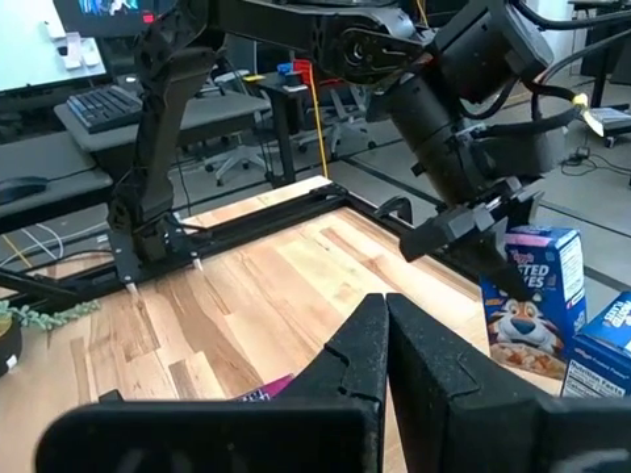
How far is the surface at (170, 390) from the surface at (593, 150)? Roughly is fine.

389 centimeters

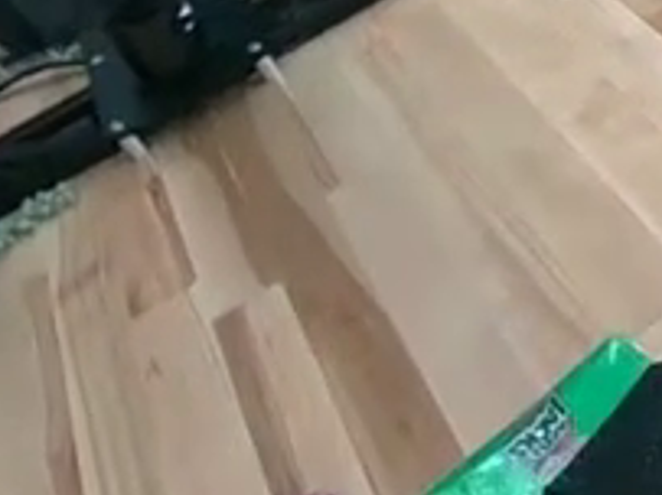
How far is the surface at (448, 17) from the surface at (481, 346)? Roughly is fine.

30 centimeters

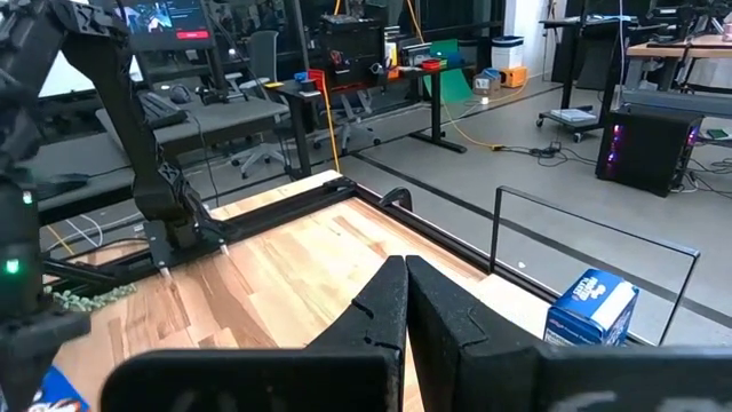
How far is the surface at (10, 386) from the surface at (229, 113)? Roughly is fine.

97 centimeters

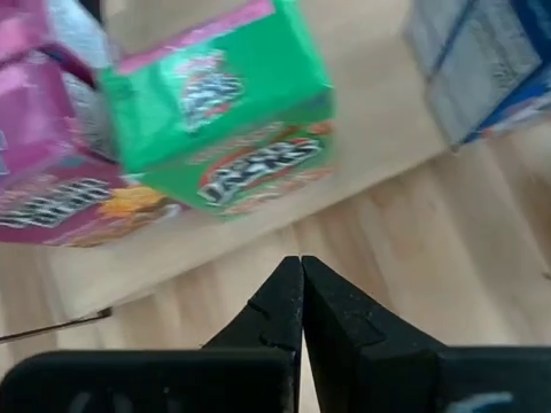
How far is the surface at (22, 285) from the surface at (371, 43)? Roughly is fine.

32 centimeters

